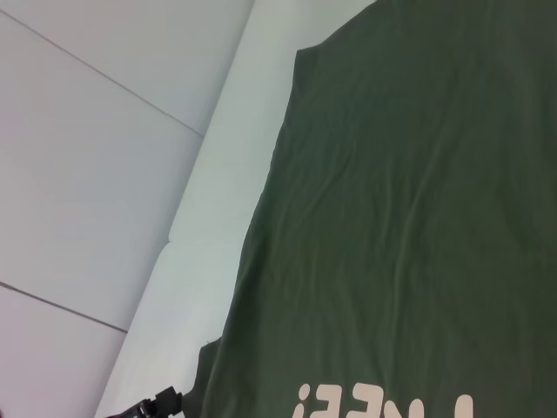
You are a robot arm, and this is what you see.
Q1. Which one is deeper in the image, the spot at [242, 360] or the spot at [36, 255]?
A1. The spot at [36, 255] is the farther one.

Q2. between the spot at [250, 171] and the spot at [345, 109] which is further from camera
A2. My answer is the spot at [250, 171].

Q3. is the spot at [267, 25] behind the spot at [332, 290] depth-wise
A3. Yes

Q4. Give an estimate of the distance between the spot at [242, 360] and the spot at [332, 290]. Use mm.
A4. It's about 124 mm.

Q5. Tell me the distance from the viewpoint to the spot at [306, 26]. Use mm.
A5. Its depth is about 837 mm.

